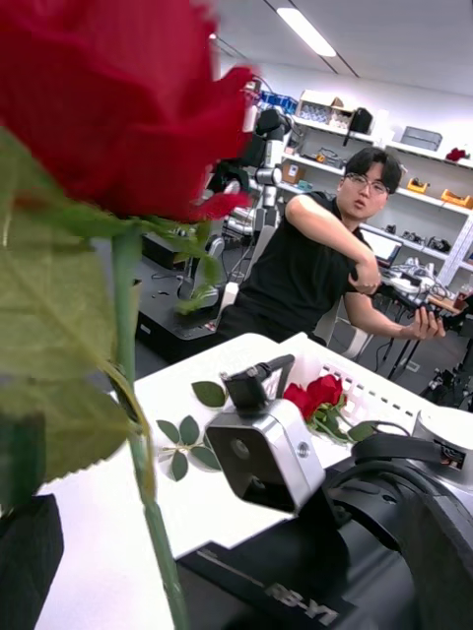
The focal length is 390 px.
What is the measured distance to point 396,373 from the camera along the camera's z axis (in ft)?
9.521

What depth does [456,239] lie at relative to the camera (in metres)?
4.387

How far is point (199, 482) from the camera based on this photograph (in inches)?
20.74

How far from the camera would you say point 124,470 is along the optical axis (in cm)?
50.8

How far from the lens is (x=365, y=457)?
24.0 centimetres

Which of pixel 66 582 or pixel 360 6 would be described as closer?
pixel 66 582

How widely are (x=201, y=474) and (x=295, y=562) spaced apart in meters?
0.404

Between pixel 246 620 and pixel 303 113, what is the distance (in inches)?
231.93

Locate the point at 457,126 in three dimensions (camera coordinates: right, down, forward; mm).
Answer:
(2584, -2192, 4425)

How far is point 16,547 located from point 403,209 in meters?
5.278

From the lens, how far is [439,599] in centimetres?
8.3

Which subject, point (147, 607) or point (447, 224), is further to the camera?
point (447, 224)

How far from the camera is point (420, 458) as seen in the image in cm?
23.6

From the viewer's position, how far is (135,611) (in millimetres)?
361

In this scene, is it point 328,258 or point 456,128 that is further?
point 456,128

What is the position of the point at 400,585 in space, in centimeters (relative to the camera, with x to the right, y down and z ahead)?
(6.6, 10.8, 15.3)

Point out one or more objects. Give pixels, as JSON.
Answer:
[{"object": "red rose", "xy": [108, 108]}]

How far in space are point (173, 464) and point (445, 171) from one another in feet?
16.448
